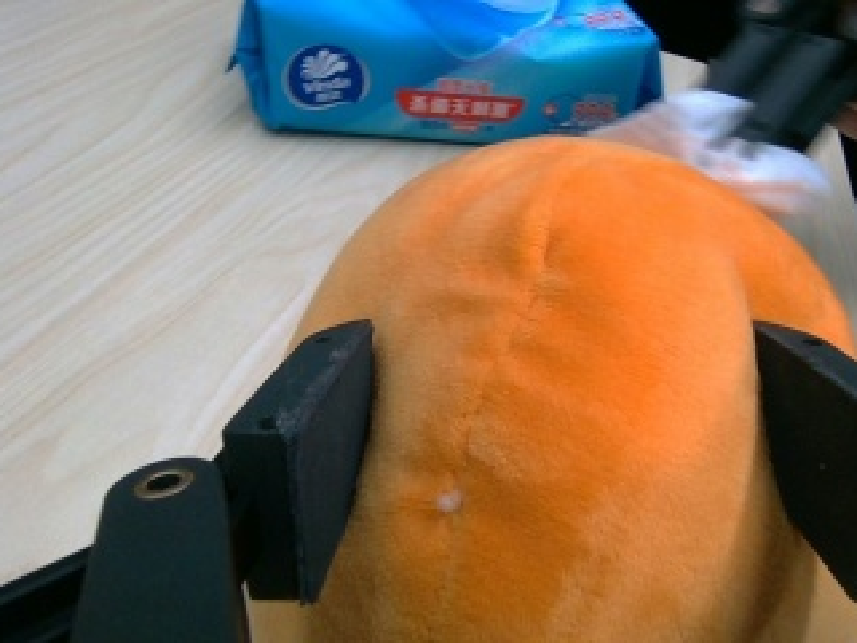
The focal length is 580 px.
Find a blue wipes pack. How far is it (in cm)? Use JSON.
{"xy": [437, 70], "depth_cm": 26.2}
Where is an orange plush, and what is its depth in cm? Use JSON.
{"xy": [563, 274], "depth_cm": 8.3}
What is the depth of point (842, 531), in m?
0.070
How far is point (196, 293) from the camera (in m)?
0.205
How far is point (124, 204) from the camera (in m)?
0.229
